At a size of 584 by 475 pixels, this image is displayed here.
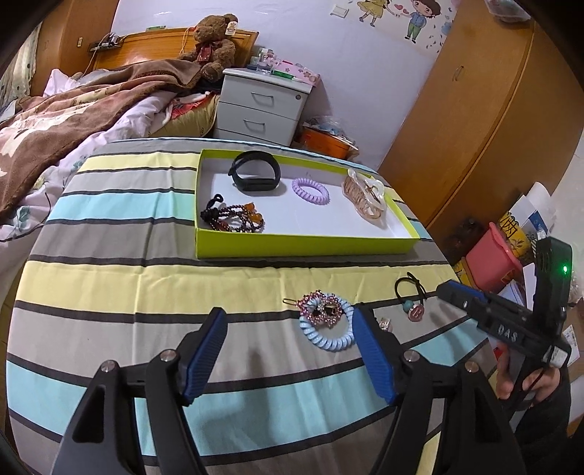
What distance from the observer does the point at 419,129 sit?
914 mm

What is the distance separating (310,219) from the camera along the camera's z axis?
265 millimetres

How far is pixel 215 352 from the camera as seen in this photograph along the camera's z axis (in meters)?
0.09

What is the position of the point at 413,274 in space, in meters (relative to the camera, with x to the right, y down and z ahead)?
(0.167, 0.030, 0.267)

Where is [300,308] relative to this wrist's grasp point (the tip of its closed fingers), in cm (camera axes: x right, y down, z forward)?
(1.0, 1.2, 4.8)

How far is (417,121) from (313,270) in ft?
4.13

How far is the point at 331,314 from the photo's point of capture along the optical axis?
0.19 metres

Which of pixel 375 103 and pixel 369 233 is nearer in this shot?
pixel 369 233

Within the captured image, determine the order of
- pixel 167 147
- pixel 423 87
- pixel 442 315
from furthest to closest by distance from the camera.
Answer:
pixel 423 87
pixel 167 147
pixel 442 315

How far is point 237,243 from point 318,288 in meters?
0.08

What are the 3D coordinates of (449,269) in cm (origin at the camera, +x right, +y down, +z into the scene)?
(27.3, 3.0, 31.1)

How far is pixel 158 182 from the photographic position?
231mm

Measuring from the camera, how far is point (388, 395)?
2.49 inches

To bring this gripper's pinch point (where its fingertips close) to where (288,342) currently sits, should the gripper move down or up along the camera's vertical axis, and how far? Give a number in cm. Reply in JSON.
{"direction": "down", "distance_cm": 3.5}

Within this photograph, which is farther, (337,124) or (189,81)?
(337,124)

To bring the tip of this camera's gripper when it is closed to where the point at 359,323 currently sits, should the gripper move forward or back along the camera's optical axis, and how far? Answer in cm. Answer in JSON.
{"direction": "back", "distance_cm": 2.3}

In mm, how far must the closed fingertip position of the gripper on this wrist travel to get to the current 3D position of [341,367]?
77

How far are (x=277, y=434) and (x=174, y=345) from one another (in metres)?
0.09

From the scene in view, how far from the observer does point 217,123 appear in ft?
2.98

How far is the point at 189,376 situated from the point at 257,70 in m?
1.25

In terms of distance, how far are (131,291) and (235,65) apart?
4.303 ft

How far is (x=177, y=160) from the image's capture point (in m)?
0.27

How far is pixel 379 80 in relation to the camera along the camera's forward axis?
1.00 m

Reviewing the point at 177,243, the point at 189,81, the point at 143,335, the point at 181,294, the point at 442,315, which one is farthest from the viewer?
the point at 189,81

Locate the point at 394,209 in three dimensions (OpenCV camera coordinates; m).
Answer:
(0.162, -0.065, 0.313)

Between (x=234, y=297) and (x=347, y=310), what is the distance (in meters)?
0.10

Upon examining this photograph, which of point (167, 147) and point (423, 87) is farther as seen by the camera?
point (423, 87)
